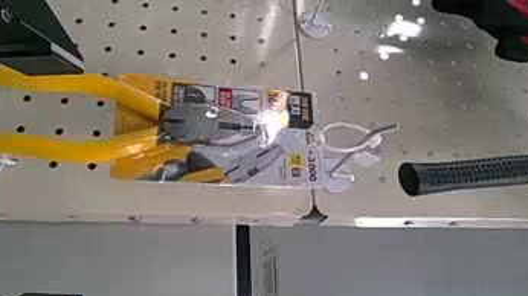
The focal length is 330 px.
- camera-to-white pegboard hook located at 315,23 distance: 13.9 in
